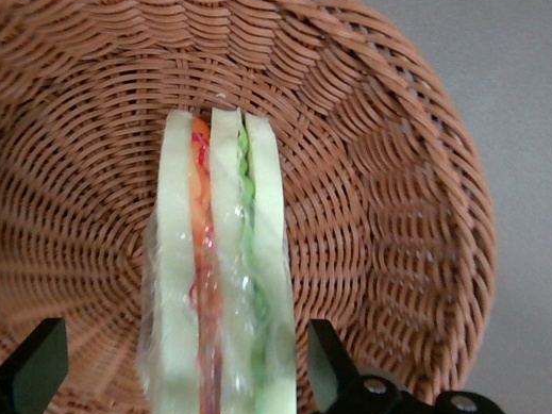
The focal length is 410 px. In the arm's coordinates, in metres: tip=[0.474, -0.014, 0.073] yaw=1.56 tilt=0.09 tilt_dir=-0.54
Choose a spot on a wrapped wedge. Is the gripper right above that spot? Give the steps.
Wrapped wedge: pixel (216, 295)
Spot straight below the gripper: (190, 326)
Error right in the image ≈ 0.012 m
Error up in the image ≈ 0.021 m
Image right, in the arm's axes = (cos(yaw), sin(yaw)) = (cos(1.56), sin(1.56)) = (0.011, 1.000)
Image up, in the arm's axes = (-sin(yaw), cos(yaw)) = (-1.000, 0.011)
Move = error right × image right + error up × image up = 0.012 × (0.011, 1.000) + 0.021 × (-1.000, 0.011) = (-0.021, 0.012) m
New position = tip + move = (0.474, -0.014) + (-0.021, 0.012) = (0.453, -0.002) m
Length of the move = √((-0.021)² + 0.012²) = 0.024 m
Lined up (within 0.02 m)? 0.024 ≥ 0.02, so no
